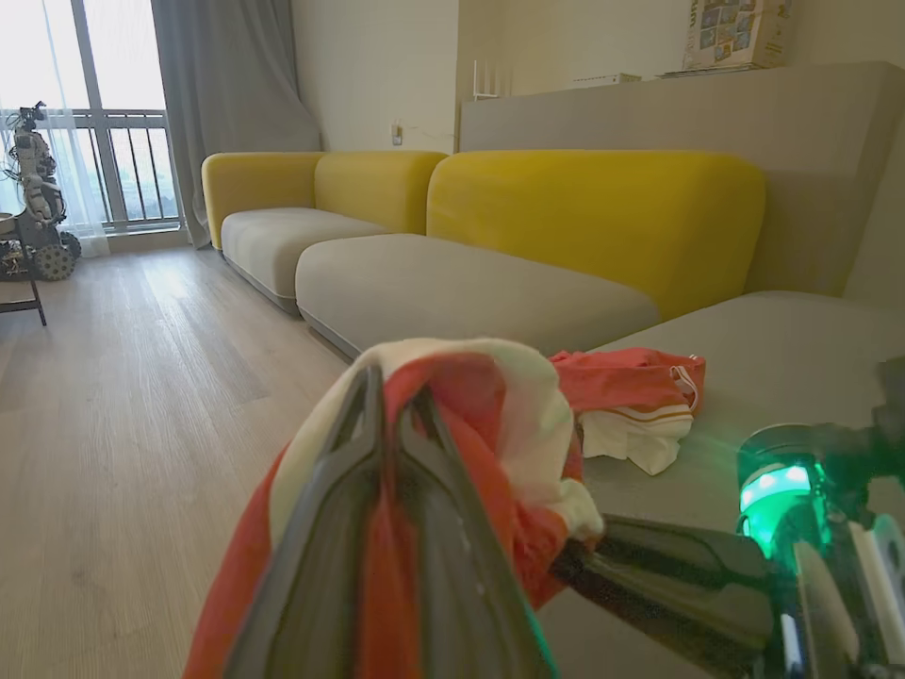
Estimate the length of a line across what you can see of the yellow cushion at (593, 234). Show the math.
Physical size ≈ 113.9 cm
Edges: (427, 231), (757, 237)
Size in the image = √((757 − 427)² + (237 − 231)²) = 330 px
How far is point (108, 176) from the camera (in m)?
3.399
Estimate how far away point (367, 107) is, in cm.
288.3
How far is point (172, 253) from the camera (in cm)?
332.7
